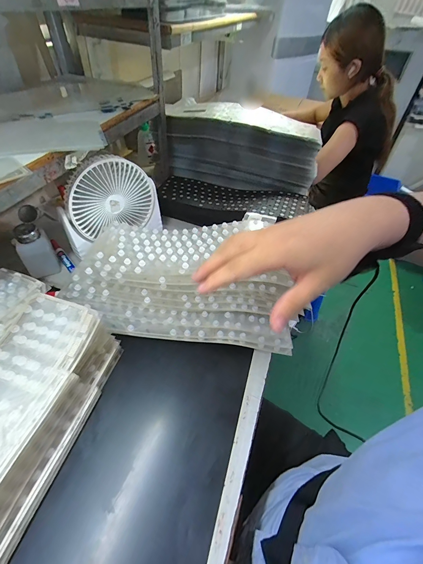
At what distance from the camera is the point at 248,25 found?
1.121 meters

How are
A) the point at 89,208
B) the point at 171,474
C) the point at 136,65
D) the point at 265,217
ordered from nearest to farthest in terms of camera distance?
the point at 171,474 → the point at 89,208 → the point at 265,217 → the point at 136,65

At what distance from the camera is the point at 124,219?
0.559m

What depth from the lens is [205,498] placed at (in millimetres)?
327

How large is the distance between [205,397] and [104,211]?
15.11 inches

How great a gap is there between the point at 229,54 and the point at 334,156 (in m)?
0.921

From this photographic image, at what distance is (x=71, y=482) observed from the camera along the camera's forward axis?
0.326m

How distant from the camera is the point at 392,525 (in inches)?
7.96

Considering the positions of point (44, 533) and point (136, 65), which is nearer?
point (44, 533)

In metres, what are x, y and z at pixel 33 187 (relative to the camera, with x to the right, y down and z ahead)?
(-0.240, -0.128, 0.369)

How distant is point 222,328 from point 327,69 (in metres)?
0.991

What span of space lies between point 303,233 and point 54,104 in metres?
0.732

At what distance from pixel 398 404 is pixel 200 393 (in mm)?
1305

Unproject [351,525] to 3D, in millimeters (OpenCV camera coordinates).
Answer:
(123, 213, 239)

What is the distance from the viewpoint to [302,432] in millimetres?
605

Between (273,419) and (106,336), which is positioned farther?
(273,419)

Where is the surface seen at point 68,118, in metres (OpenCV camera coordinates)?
(-0.239, -0.275, 0.460)

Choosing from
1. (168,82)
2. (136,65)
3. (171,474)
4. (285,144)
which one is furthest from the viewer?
(168,82)

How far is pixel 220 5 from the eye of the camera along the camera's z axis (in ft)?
2.587

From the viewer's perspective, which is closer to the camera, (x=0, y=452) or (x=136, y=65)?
(x=0, y=452)

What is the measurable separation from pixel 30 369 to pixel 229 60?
1804 millimetres

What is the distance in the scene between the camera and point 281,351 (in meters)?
0.469

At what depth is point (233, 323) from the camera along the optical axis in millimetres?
476
